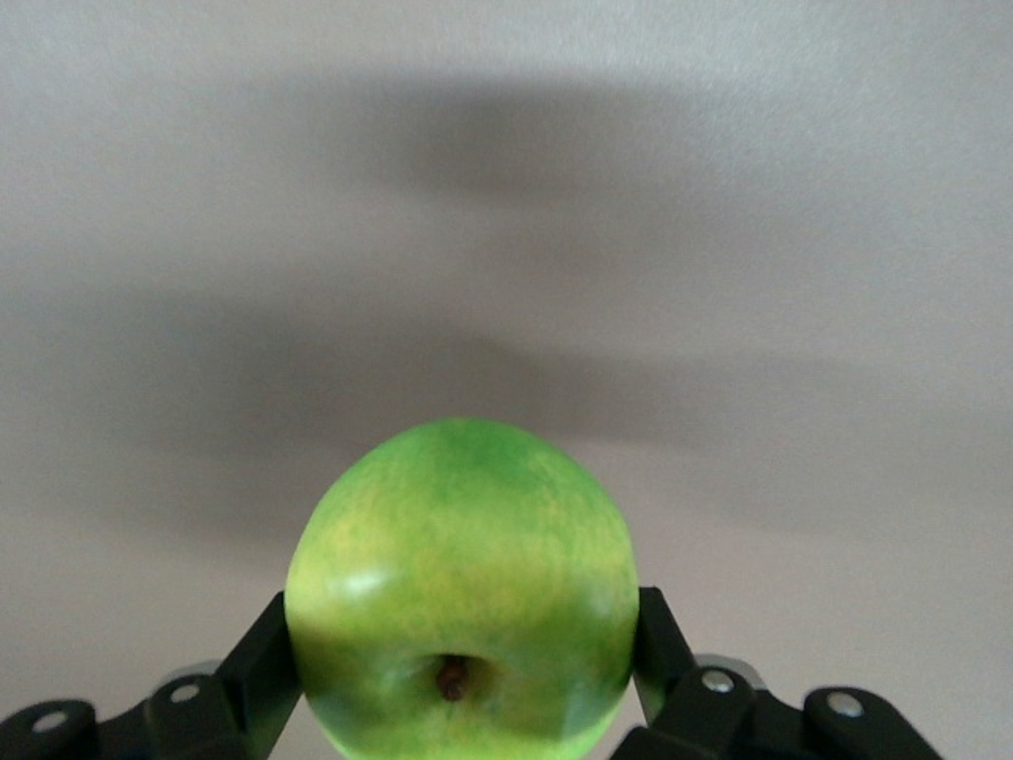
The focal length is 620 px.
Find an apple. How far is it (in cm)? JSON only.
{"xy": [462, 581], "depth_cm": 11.4}
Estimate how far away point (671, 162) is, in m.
0.210
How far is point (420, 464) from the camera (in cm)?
12.9
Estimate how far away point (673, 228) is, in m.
0.219
